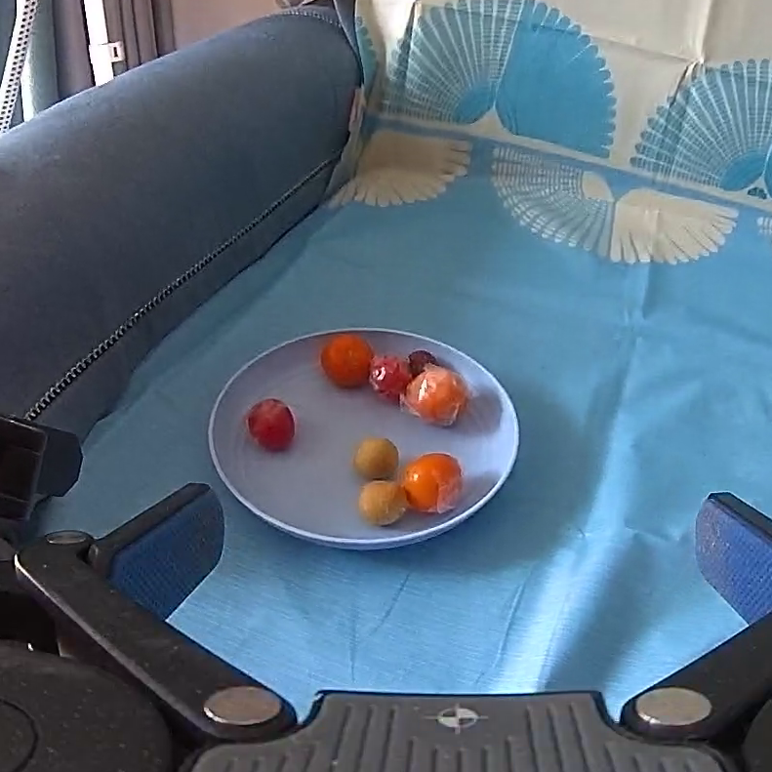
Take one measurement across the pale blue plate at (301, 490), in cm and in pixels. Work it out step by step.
Real size ≈ 19.7 cm
Opposite edges: (208, 439), (518, 439)
Apparent size = 518 - 208 = 310 px
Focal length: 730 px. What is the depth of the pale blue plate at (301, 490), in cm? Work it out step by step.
Distance = focal length · real size / apparent size = 730 · 19.7 / 310 = 46.4 cm
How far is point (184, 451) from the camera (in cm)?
44.5
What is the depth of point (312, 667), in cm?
34.4
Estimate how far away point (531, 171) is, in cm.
78.9
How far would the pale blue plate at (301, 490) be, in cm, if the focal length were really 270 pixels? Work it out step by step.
Distance = focal length · real size / apparent size = 270 · 19.7 / 310 = 17.2 cm
